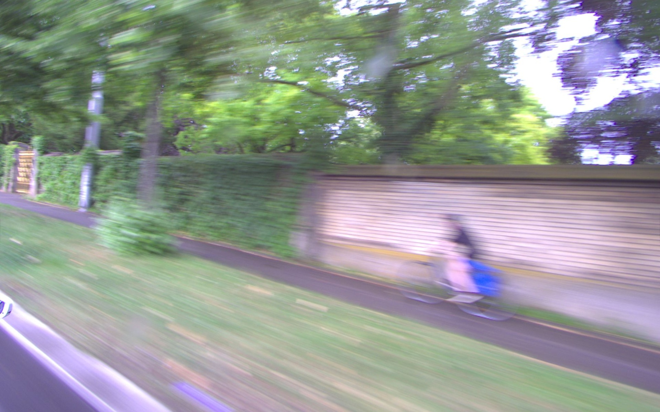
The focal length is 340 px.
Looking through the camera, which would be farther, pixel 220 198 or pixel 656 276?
pixel 220 198

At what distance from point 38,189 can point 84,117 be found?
350 inches

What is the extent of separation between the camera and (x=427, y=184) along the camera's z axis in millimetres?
7128

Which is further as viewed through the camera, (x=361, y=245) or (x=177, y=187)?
(x=177, y=187)

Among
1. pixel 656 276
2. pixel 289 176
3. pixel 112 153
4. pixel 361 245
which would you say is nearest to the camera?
pixel 656 276

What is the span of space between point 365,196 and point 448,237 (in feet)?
6.73

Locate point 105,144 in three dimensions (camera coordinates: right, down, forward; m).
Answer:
(-11.19, -3.37, 16.75)

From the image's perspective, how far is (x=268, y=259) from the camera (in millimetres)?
8495

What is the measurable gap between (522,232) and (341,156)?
18.1 metres

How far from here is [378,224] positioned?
25.1 ft

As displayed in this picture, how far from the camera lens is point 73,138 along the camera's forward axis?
1567cm

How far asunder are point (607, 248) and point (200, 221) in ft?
32.6

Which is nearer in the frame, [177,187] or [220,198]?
[220,198]

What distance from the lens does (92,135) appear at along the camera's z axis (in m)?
14.1

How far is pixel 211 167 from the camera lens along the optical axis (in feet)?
33.7

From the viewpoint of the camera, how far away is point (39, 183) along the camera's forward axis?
57.5 feet

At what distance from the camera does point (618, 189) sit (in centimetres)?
550

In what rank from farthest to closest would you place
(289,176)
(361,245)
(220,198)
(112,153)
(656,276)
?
(112,153) → (220,198) → (289,176) → (361,245) → (656,276)

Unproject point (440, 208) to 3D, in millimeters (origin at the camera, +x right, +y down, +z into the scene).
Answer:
(2233, -129, 6957)

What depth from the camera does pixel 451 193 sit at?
686 centimetres

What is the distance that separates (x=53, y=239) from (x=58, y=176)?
12217mm

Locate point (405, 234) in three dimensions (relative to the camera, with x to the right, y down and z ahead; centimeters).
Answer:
(160, 39, 730)

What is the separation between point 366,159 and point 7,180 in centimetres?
2237
